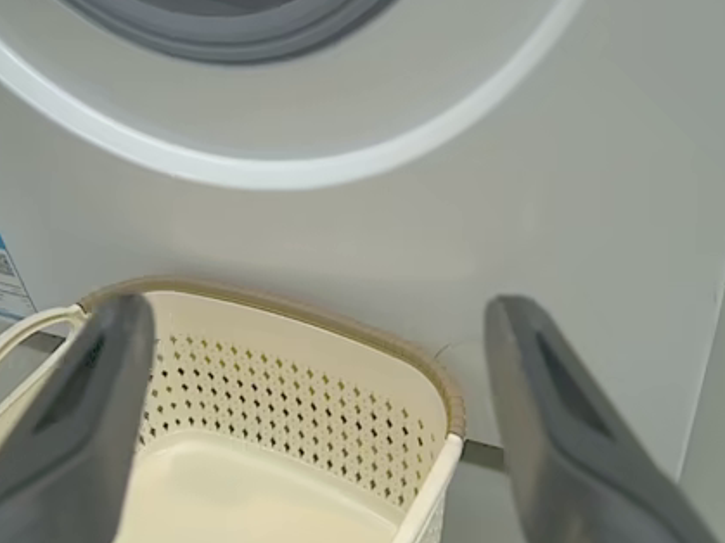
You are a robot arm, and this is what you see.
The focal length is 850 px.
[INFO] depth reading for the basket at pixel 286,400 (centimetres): 57.9
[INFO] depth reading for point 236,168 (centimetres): 51.3
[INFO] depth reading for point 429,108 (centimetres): 44.7
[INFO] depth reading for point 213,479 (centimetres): 60.3
